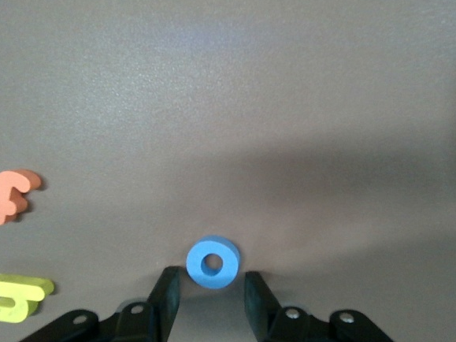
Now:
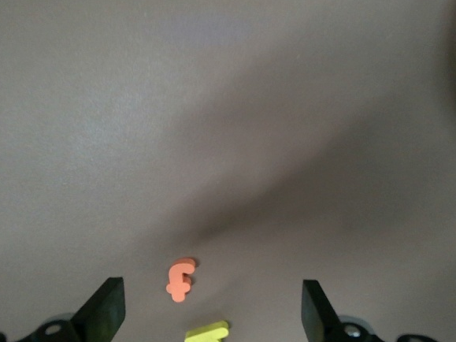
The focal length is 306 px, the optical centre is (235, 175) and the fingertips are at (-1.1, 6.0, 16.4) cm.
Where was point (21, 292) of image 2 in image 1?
out of view
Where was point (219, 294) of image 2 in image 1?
[56, 240]
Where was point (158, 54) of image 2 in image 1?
out of view
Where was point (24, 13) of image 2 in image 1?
out of view
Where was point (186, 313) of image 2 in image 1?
[2, 245]
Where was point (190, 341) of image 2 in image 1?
out of view
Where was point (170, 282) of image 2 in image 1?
out of view
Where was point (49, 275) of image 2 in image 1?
out of view
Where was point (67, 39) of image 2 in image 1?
out of view
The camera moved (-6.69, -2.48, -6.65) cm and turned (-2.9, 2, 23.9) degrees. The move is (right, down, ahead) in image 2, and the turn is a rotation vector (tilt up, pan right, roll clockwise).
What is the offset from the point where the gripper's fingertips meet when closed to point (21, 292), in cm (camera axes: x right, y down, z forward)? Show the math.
Same point in image 1: out of view, so can't triangulate
Depth by eye ≈ 22.2 cm
Right of the camera ≈ -15.8 cm
Down from the camera ≈ 8.6 cm
From the fingertips = (right, down, depth) − fingertips = (-15.8, 8.6, 22.2) − (-1.1, 6.0, 16.4) = (-14.7, 2.6, 5.8) cm
Would closing now pinch that exact spot? no
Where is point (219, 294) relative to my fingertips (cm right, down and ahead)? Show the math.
Same point in image 1: (56, 240)
Lens distortion: small
Corrected for the turn = (56, 240) rotated by (2.9, -2, -23.9) degrees = (84, 295)
Shift in x = 84 − 219 = -135 px
Pixels from centre = 84 − 235 = -151 px
Depth = (focal length × move right − pixels from centre × move ahead) ÷ shift = (306 × (-6.69) − (-151) × (-6.65)) ÷ (-135) = (-2047.14 − 1004.15) ÷ (-135) = -3051.29 ÷ (-135) = 22.6 cm
Right of the camera = (x − centre x) × depth ÷ focal length = (219 − 235) × 22.6 ÷ 306 = -1.2 cm
Down from the camera = (y − centre y) × depth ÷ focal length = (294 − 175) × 22.6 ÷ 306 = 8.8 cm
From the fingertips = (right, down, depth) − fingertips = (-1.2, 8.8, 22.6) − (-1.1, 6.0, 16.4) = (-0.1, 2.8, 6.2) cm
Would closing now pinch that exact spot? no
